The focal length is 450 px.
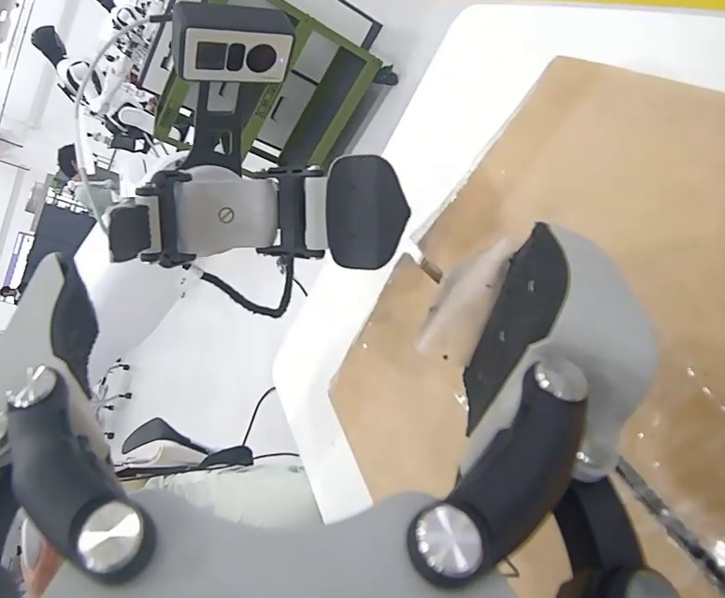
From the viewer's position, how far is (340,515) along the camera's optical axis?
1.725ft

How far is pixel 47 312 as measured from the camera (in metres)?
0.09

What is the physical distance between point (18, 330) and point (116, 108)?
3213mm

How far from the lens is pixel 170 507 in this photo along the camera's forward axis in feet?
0.21

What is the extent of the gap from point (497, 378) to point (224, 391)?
2.28 m

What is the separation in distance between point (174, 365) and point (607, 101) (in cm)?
303.9

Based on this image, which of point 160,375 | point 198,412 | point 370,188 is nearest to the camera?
point 370,188

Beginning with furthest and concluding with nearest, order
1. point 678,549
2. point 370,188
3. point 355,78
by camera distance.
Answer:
point 355,78
point 370,188
point 678,549

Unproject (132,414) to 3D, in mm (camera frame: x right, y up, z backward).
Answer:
(-1761, -895, -3276)

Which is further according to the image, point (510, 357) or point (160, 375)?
point (160, 375)

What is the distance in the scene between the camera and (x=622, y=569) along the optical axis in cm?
7.5

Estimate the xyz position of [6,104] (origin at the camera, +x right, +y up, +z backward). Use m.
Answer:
(-4.633, 2.471, -4.775)

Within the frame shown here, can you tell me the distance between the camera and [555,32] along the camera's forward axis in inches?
16.05

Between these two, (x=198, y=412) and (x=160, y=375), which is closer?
(x=198, y=412)

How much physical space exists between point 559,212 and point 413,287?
0.305 ft

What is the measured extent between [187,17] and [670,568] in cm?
29.2

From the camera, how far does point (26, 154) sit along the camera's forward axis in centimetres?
492.8

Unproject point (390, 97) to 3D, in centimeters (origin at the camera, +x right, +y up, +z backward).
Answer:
(10.3, 78.6, -168.9)

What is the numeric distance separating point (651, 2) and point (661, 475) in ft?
4.08

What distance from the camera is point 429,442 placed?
0.23 m

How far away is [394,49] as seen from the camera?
5.655 feet

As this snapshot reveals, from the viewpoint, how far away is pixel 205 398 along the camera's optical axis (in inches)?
92.77

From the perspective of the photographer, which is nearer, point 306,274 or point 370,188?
point 370,188
